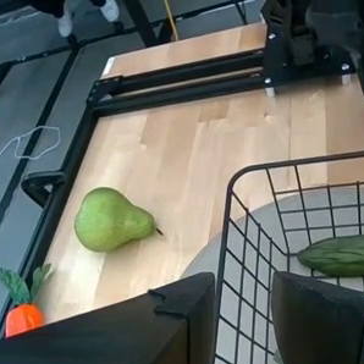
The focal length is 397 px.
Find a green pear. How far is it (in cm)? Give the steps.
Location: (111, 220)
Edge pixels: (75, 229), (138, 207)
Size in pixels = sqrt((138 - 75)**2 + (229 - 207)**2) = 67 px
Real size ~ 8.6 cm
Depth = focal length * real size / size in pixels = 397 * 8.6 / 67 = 51.0 cm
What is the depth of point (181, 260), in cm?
50.5
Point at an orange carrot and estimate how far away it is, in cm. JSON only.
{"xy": [23, 319], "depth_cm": 49.8}
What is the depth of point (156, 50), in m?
0.80
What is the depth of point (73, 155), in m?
0.68
